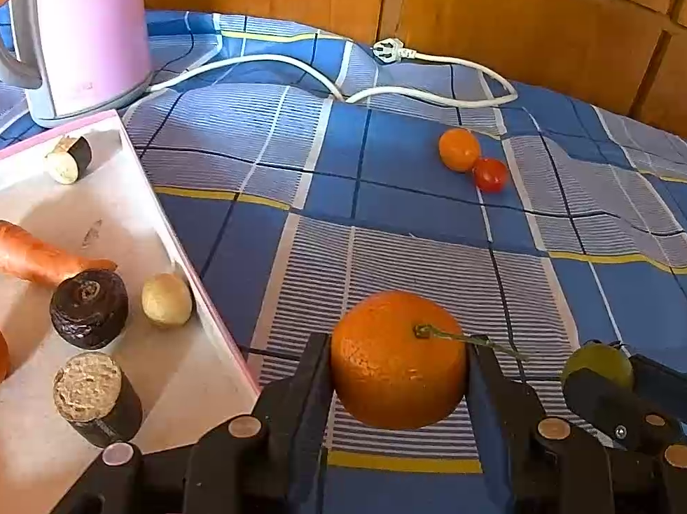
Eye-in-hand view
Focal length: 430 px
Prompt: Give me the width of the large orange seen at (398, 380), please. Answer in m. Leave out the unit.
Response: 0.035

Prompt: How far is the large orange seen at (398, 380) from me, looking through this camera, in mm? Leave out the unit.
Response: 98

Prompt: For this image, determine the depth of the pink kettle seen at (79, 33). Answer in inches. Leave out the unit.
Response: 10.3

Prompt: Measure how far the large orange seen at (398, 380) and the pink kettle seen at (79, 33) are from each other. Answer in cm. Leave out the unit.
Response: 37.5

